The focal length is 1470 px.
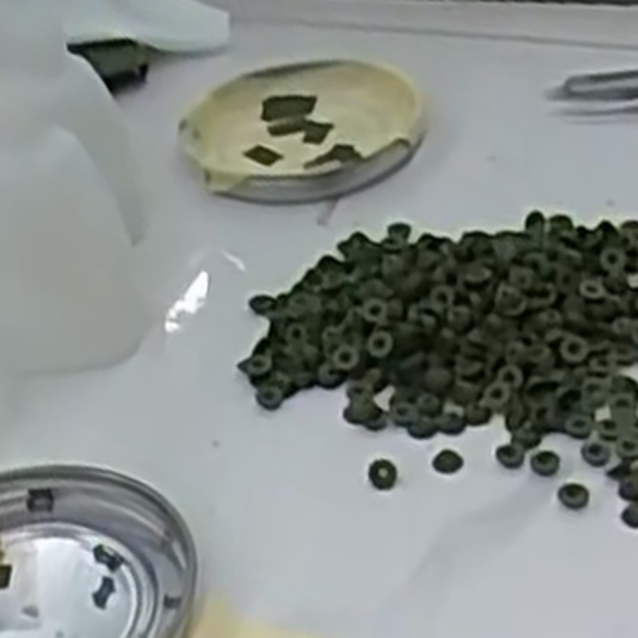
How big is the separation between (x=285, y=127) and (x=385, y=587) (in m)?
0.221

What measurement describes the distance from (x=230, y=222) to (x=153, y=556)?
14.2 centimetres

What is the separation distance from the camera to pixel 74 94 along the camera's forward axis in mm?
417

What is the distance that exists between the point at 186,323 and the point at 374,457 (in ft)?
0.257

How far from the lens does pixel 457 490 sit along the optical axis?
0.348 metres

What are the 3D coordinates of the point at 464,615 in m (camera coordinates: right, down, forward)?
(0.031, 0.063, 0.313)

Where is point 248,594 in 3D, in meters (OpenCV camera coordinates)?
(-0.016, 0.063, 0.332)

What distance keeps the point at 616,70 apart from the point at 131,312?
8.05 inches

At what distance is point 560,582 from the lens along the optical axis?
0.321m

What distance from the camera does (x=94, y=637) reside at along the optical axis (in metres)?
0.322

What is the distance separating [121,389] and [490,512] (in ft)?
0.363

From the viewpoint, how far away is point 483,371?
0.373m

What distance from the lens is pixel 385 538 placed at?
340 mm

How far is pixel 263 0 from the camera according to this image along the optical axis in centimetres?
58.7

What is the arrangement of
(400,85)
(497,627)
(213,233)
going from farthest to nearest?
(400,85) → (213,233) → (497,627)

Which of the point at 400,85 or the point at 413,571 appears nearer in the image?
the point at 413,571

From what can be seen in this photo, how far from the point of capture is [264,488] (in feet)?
1.172

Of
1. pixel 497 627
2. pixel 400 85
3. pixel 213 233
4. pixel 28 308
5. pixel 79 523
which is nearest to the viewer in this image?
pixel 497 627

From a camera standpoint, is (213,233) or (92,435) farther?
(213,233)

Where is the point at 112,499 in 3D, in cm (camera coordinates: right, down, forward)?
(-5.0, 4.3, 35.3)

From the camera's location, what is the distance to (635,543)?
0.330m

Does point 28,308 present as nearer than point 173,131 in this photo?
Yes

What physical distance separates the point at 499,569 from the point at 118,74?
0.937 ft
